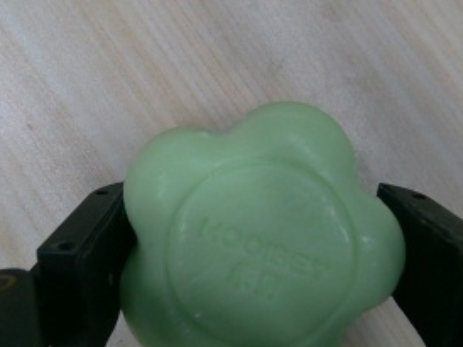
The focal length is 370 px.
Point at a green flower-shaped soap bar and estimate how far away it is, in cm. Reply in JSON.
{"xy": [266, 258], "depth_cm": 6.5}
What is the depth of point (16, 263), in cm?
10.8
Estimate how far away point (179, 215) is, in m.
0.066
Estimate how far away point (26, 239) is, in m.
0.108
